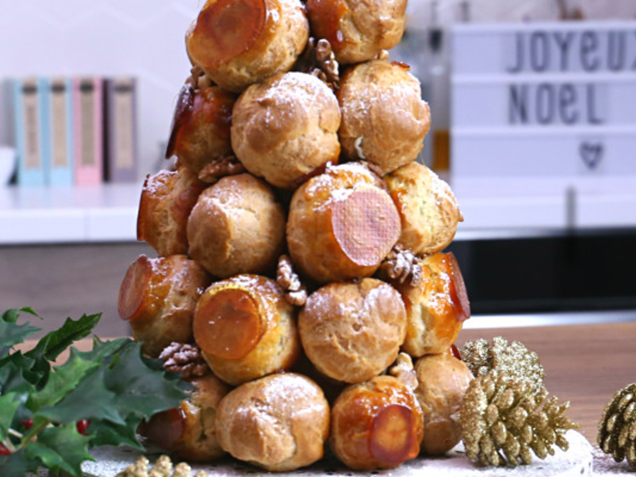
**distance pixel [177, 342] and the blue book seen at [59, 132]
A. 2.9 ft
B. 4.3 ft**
B

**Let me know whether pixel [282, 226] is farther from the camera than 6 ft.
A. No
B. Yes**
A

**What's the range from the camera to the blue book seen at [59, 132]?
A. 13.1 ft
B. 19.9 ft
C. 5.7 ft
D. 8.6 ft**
D

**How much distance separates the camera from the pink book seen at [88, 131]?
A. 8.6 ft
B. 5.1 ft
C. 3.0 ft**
A

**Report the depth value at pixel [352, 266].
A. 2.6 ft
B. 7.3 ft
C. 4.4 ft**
C

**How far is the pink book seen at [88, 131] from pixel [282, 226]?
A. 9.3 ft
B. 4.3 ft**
B

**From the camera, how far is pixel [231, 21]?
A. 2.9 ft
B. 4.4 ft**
B

